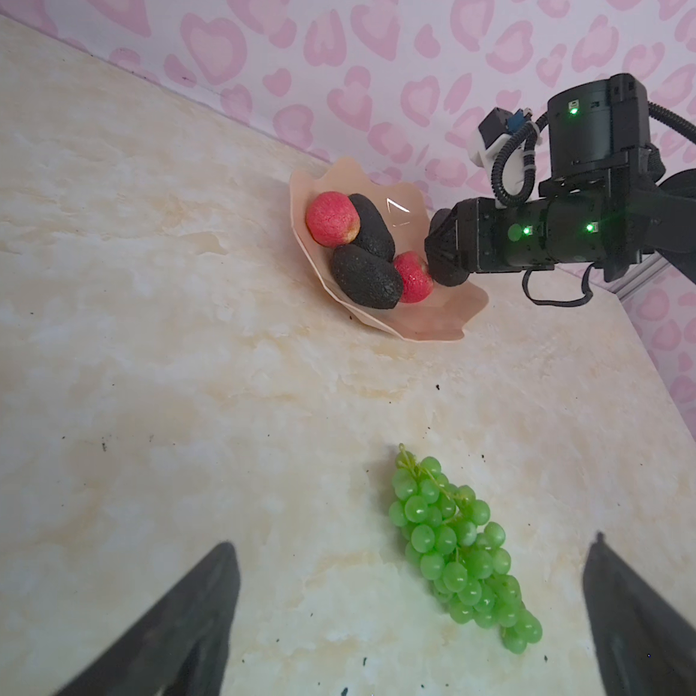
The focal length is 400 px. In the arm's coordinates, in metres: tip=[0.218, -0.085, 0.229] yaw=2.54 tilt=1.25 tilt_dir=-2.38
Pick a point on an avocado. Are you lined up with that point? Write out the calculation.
Avocado: pixel (368, 277)
Where the gripper would land if lowered straight down: (206, 660)
Error right in the image: about 0.061 m
Error up in the image: about 0.299 m
Image right, in the arm's axes = (cos(yaw), sin(yaw)) = (cos(2.54), sin(2.54)) = (-0.824, 0.566)
Image up, in the arm's axes = (-sin(yaw), cos(yaw)) = (-0.566, -0.824)
Move = error right * image right + error up * image up = 0.061 * (-0.824, 0.566) + 0.299 * (-0.566, -0.824) = (-0.219, -0.212) m
New position = tip + move = (0.218, -0.085) + (-0.219, -0.212) = (-0.001, -0.297) m
Distance to move = sqrt((-0.219)^2 + (-0.212)^2) = 0.305 m
Lined up (within 0.02 m)? 0.305 >= 0.02, so no
